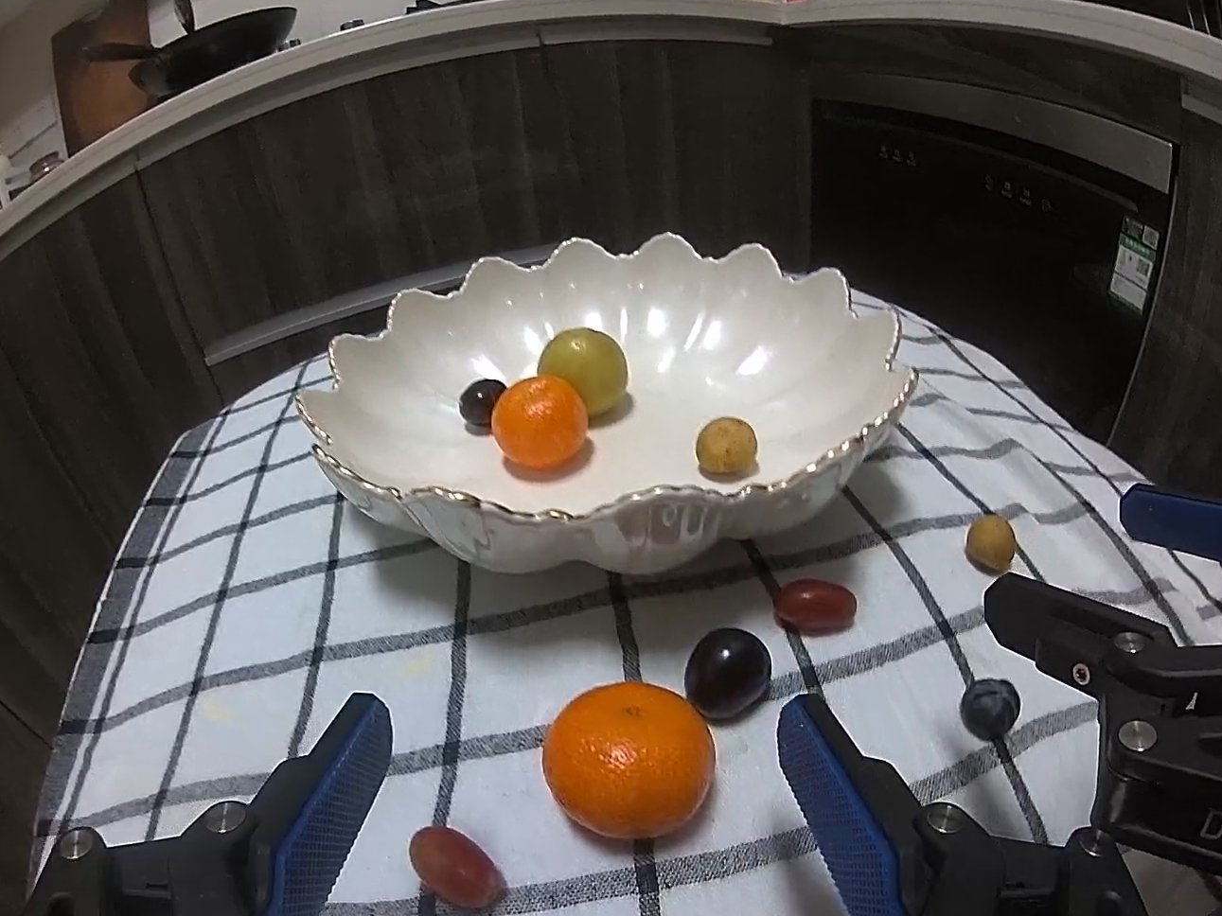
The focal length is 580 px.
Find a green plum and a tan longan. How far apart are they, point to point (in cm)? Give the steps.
Green plum: pixel (582, 371), depth ~ 27.5 cm
Tan longan: pixel (726, 447), depth ~ 24.2 cm
Gap in the image plane ~ 7.5 cm
Depth gap = 27.5 - 24.2 = 3.3 cm
Straight-line distance = sqrt(gap in the image plane**2 + depth gap**2) = sqrt(7.5**2 + 3.3**2) = 8.2 cm
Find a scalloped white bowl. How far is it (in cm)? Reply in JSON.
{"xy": [819, 470], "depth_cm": 15.9}
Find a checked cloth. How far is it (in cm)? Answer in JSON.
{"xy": [213, 622], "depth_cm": 22.7}
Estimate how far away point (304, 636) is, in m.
0.22
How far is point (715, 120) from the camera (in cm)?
68.0
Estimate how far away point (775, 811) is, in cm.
15.0
